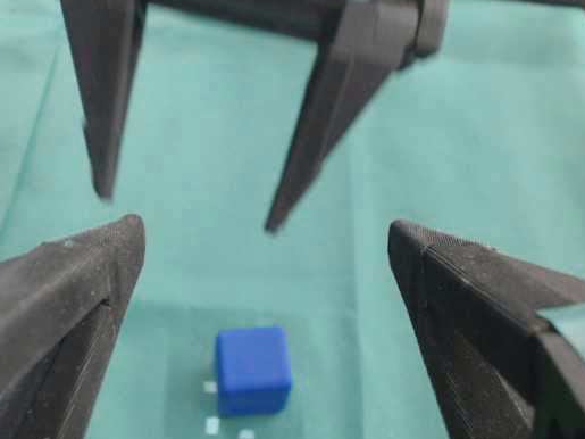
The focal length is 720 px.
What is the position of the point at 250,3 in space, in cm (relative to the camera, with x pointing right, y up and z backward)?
(-1.2, 6.4, -21.3)

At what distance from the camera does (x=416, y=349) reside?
0.461m

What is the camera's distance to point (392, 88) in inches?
23.57

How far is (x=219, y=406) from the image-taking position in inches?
16.11

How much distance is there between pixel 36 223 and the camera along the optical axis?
477 millimetres

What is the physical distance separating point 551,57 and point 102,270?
1.963 feet

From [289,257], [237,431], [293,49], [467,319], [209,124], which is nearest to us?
[467,319]

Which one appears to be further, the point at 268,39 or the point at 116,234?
the point at 268,39

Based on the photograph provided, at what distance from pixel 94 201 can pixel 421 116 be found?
0.266 metres

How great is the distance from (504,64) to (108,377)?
426mm

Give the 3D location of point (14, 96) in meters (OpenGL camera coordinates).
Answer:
(-0.212, 0.094, -0.539)

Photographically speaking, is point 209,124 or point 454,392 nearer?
point 454,392

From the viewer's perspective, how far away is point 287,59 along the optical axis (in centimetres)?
60.1

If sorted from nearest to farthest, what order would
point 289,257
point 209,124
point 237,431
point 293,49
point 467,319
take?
point 467,319
point 237,431
point 289,257
point 209,124
point 293,49

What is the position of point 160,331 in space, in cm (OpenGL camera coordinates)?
(-8.1, -6.9, -44.5)

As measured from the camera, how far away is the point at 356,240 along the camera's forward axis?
504mm

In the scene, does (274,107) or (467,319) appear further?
(274,107)

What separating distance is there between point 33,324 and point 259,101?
481mm

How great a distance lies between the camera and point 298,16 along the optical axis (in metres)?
0.215

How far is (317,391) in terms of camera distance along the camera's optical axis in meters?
0.436

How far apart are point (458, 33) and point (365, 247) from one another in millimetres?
257

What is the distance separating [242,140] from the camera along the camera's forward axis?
0.543 meters

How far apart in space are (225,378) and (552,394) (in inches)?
12.20
